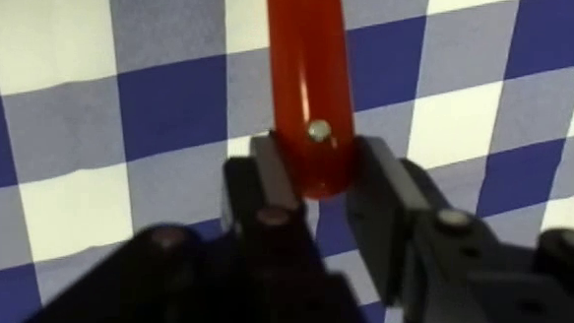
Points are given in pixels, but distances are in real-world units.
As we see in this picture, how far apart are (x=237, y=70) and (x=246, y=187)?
0.459 feet

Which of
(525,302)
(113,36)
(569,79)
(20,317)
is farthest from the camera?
(569,79)

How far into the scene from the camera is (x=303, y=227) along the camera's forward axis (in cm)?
13.0

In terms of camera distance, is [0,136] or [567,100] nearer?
[0,136]

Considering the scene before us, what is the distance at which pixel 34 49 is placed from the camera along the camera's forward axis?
246mm

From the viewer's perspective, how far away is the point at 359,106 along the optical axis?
31.6 cm

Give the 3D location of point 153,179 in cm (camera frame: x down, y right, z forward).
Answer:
(0.8, -5.5, 29.5)

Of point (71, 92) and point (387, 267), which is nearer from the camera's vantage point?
point (387, 267)

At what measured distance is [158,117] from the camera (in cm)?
28.0

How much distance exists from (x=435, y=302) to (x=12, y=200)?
197mm

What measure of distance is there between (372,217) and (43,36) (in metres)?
0.145

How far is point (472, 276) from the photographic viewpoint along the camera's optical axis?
0.114 m

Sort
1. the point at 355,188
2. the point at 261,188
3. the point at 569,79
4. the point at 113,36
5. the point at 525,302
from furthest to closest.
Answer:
1. the point at 569,79
2. the point at 113,36
3. the point at 355,188
4. the point at 261,188
5. the point at 525,302

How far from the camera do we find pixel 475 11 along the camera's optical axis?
0.311 meters

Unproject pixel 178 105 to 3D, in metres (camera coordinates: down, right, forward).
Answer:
(-0.022, -0.043, 0.281)

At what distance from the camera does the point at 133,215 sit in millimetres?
301

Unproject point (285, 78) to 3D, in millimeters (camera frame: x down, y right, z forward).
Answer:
(-19, -1, 162)

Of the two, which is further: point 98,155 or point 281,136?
point 98,155

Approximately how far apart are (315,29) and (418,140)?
18.9 cm

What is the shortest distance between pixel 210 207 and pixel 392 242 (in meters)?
0.176

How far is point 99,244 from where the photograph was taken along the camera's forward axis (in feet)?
0.994

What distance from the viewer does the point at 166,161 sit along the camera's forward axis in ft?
0.961

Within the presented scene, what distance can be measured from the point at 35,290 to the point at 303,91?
19.5 centimetres
